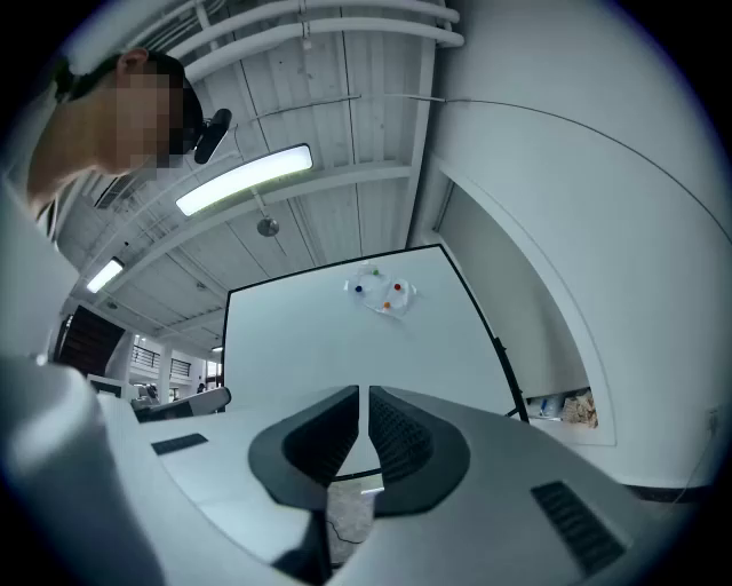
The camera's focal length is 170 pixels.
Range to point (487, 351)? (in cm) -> 63.9 centimeters.
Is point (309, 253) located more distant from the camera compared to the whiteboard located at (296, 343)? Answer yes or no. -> Yes.
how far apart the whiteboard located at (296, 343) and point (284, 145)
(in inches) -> 63.9 inches.
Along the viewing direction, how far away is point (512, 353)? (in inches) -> 49.6 inches.
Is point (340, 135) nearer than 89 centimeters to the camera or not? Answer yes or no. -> No.
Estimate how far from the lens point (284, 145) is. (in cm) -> 113.8 centimeters.
